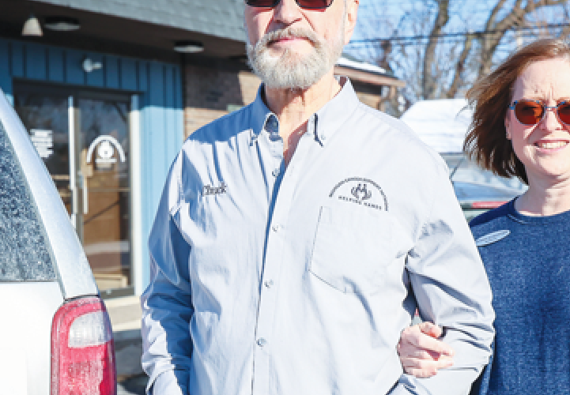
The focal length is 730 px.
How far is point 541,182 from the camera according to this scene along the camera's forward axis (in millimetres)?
1899

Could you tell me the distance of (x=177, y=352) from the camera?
6.28 feet

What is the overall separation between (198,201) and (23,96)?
23.6ft

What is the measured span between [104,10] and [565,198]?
6.46 m

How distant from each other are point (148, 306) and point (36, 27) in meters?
6.17

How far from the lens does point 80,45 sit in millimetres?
8706

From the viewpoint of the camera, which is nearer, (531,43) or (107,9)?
(531,43)

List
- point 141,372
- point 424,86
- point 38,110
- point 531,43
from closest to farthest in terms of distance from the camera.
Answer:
point 531,43
point 141,372
point 38,110
point 424,86

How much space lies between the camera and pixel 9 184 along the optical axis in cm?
179

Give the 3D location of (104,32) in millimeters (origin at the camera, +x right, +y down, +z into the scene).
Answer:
(-2066, -1889, 8527)

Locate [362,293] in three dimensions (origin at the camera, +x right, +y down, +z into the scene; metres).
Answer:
(0.18, 0.22, 1.67)

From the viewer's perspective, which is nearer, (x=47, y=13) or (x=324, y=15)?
(x=324, y=15)

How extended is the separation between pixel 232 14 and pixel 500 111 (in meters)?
7.13

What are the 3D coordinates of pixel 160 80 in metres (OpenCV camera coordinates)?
(-1.63, -1.54, 9.70)

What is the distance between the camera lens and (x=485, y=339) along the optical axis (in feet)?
5.68

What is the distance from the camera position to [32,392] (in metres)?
1.66

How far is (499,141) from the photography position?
7.37 feet

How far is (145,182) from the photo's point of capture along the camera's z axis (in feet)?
31.4

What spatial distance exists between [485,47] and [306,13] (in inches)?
1015

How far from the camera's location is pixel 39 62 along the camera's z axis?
841 cm

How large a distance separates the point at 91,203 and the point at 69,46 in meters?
1.89

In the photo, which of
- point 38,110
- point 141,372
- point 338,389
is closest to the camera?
point 338,389

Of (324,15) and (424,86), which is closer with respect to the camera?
(324,15)
